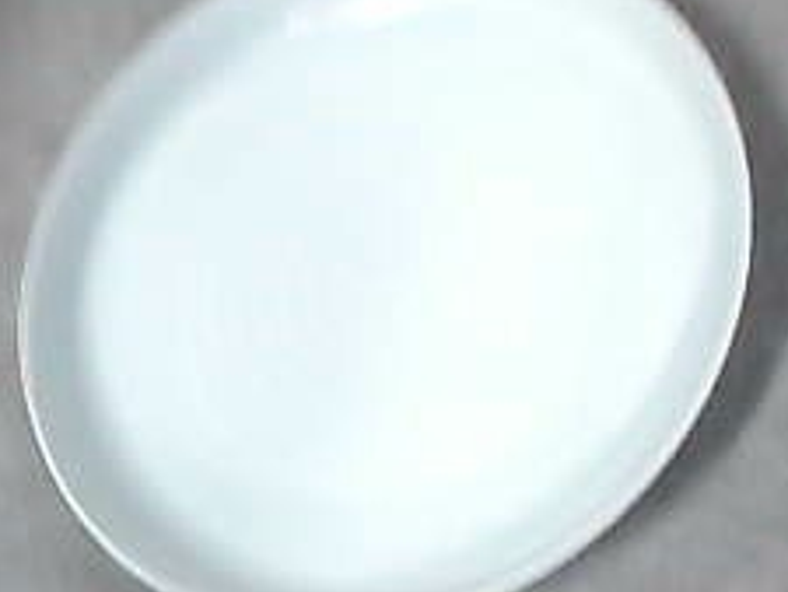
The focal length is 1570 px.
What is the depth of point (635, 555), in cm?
34.1
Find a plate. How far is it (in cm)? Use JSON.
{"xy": [386, 264], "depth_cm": 39.0}
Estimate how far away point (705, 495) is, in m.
0.338
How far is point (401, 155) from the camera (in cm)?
39.8
